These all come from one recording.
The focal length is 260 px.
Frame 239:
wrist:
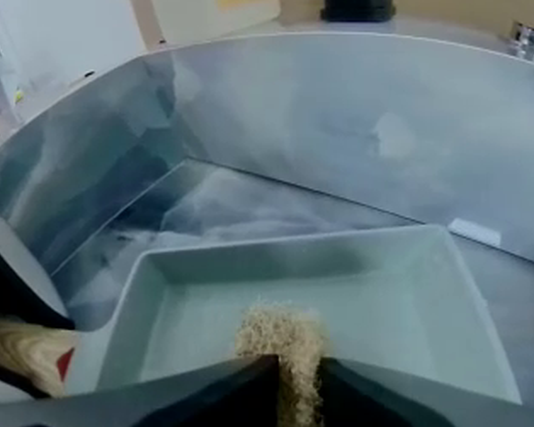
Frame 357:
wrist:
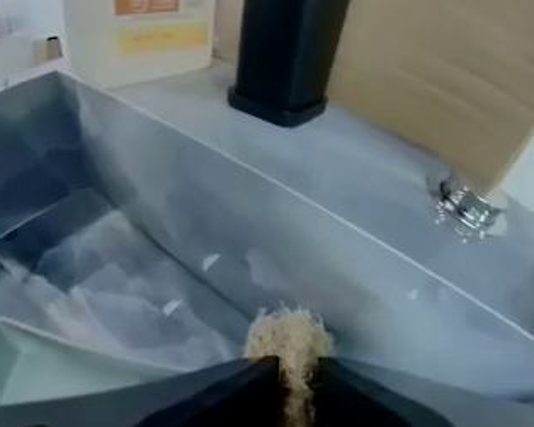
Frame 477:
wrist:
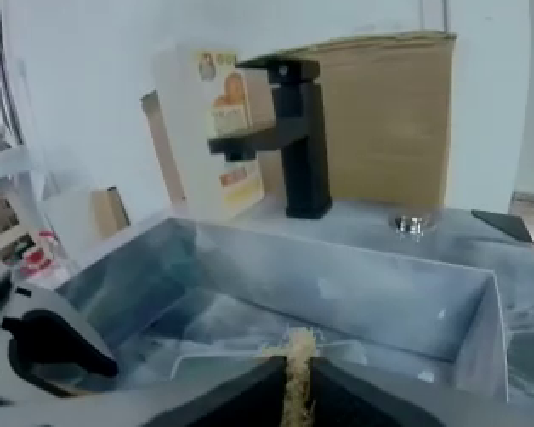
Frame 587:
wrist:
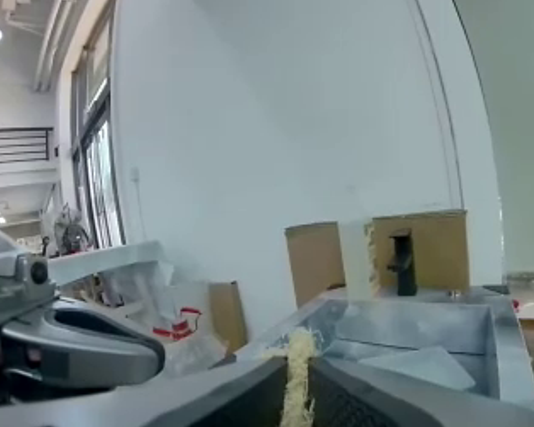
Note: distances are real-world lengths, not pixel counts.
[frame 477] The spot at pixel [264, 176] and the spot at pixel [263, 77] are 144 mm apart.
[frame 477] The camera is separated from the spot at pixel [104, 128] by 754 mm.
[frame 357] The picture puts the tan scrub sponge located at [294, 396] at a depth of 91 mm.
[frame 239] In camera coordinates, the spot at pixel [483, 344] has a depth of 83 mm.
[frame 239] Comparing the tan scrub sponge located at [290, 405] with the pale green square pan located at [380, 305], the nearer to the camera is the tan scrub sponge.
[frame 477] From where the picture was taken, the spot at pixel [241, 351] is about 296 mm away.
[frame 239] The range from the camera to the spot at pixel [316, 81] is 157 mm.
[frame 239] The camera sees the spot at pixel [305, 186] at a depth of 235 mm.
